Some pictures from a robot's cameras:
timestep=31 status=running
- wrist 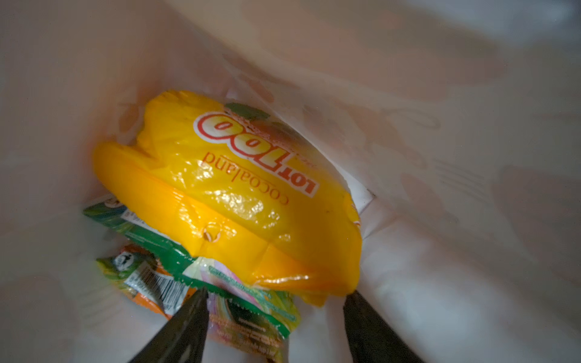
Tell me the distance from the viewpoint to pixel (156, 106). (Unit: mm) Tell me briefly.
Maybe 92 mm.
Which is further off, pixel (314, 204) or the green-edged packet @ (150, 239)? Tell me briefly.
It's the green-edged packet @ (150, 239).
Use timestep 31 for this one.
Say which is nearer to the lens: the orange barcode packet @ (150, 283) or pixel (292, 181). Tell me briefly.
Pixel (292, 181) is closer.
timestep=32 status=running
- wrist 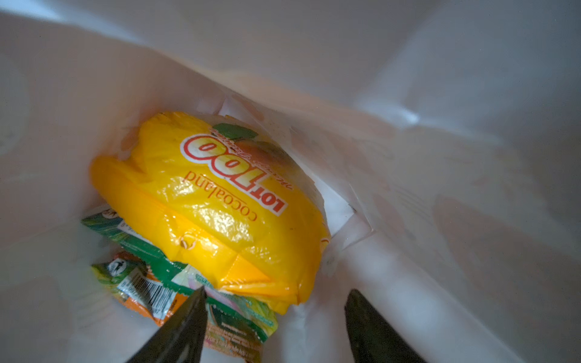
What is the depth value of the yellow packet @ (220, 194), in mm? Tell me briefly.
Roughly 93 mm from the viewpoint.
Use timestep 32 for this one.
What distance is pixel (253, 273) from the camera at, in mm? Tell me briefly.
I'd say 86 mm.
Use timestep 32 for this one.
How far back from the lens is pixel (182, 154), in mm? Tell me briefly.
I'd say 102 mm.
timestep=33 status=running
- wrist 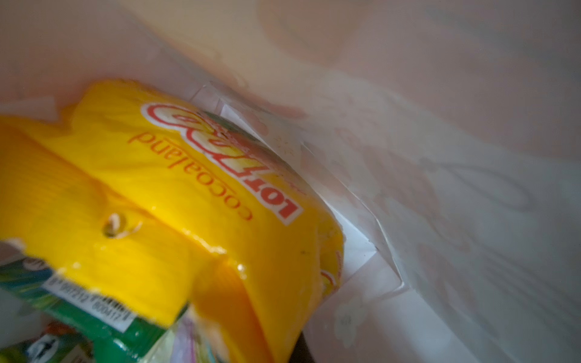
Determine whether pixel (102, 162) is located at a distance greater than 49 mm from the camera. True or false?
true
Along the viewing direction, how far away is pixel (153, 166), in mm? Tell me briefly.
Roughly 68 mm.
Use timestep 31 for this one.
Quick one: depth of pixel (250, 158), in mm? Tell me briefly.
That's 84 mm.
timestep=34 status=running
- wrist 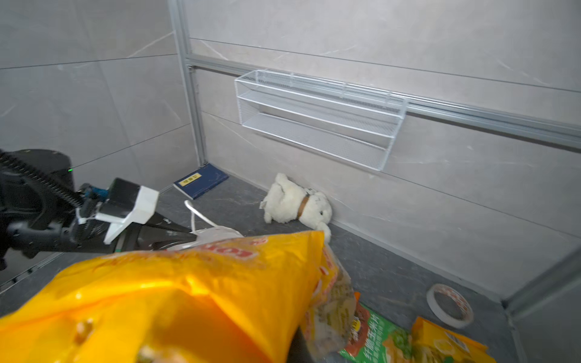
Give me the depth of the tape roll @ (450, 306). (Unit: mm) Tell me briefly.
I'd say 527 mm.
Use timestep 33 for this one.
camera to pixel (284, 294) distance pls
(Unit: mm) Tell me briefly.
It's 71 mm away.
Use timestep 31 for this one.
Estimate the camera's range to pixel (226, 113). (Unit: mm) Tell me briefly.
That's 96 mm.
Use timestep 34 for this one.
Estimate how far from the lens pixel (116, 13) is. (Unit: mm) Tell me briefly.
Approximately 585 mm.
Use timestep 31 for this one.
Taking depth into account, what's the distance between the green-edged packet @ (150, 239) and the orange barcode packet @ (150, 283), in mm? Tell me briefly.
Just about 32 mm.
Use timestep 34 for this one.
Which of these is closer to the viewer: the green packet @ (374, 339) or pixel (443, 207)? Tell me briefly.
Going with the green packet @ (374, 339).
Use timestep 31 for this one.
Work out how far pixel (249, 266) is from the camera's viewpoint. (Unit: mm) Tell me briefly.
It's 81 mm away.
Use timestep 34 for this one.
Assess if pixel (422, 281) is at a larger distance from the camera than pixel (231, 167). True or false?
false
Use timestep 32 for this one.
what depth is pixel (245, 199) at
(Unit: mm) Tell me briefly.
About 93 mm from the camera.
